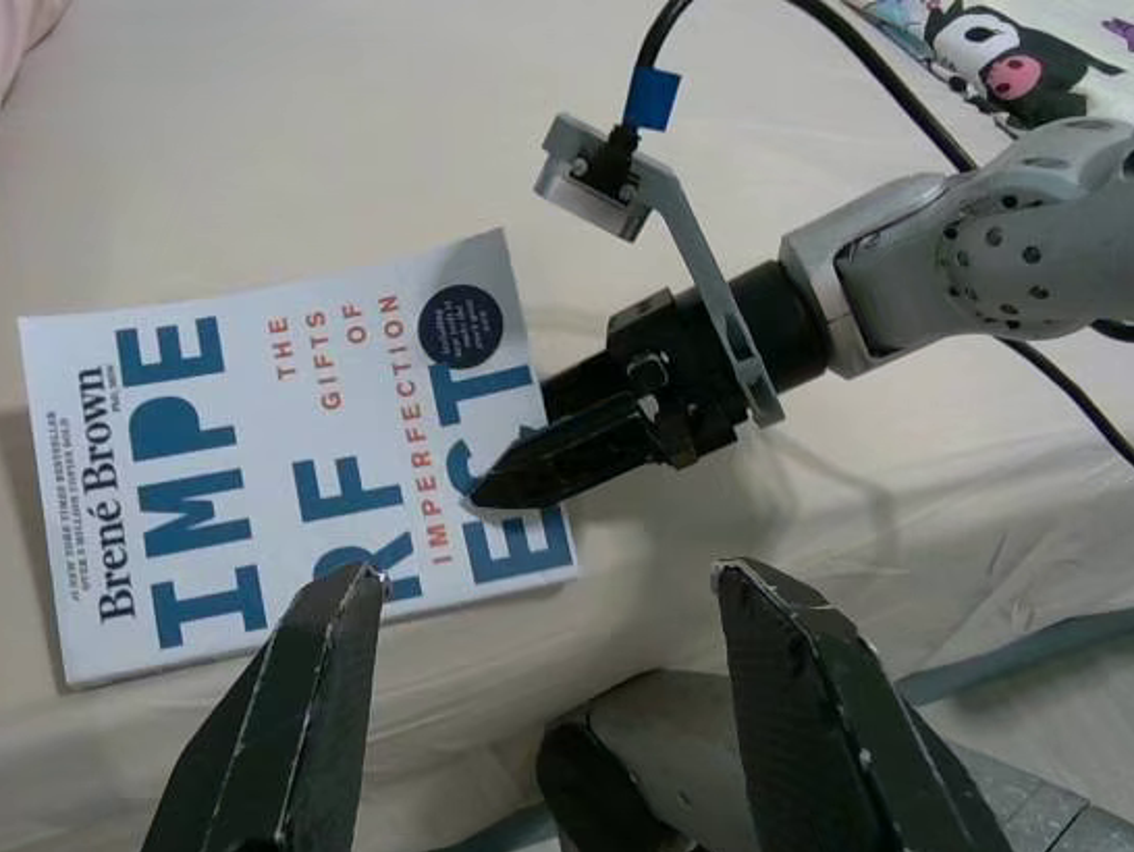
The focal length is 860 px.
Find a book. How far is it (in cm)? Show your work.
Pixel: (293, 481)
Opposite edges: (43, 504), (543, 411)
Apparent size = sqrt((543 - 43)**2 + (504 - 411)**2) = 509 px
True size ~ 18.5 cm
Depth = focal length * true size / apparent size = 860 * 18.5 / 509 = 31.3 cm
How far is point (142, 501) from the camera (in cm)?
30.7
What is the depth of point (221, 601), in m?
0.30
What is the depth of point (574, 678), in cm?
33.2
